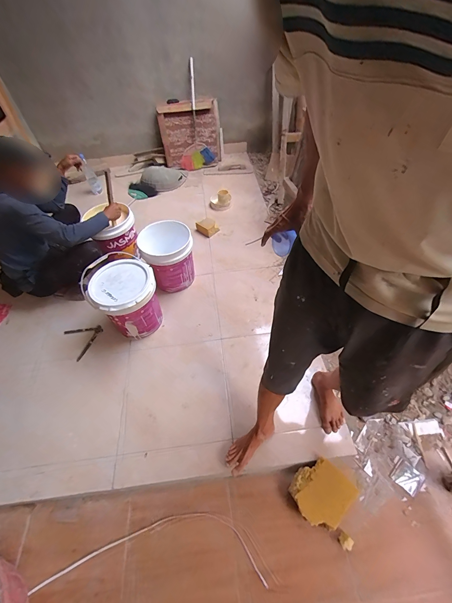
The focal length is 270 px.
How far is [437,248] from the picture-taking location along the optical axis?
1.042 feet

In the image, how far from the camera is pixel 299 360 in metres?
0.728

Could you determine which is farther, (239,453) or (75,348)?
(75,348)

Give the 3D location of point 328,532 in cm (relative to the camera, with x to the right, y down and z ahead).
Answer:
(38.0, 85.4, 100.4)

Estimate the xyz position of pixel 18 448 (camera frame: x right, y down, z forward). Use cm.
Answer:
(-88.7, 62.8, 116.5)

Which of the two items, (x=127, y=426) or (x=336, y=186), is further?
(x=127, y=426)

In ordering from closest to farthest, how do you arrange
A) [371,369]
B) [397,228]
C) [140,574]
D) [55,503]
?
[397,228] < [371,369] < [140,574] < [55,503]

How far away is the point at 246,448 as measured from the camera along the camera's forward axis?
1101 mm

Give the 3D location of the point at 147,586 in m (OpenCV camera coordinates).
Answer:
(-0.273, 0.987, 0.943)

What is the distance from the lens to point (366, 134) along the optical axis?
0.848 feet

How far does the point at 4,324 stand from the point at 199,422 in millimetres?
1334

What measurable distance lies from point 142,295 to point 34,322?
84.5 cm

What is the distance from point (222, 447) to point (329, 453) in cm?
45.9

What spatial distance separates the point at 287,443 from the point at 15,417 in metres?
1.242

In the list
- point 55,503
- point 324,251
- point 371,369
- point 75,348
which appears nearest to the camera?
point 324,251

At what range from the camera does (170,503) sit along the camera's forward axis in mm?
1064

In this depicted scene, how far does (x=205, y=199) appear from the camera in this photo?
94.97 inches

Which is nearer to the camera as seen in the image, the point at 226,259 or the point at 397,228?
the point at 397,228

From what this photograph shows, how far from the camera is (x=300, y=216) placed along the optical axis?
2.340 ft

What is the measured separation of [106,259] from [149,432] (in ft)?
2.843

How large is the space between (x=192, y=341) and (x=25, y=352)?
35.61 inches

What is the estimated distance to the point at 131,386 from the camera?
1.351 metres

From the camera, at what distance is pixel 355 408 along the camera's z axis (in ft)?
2.517
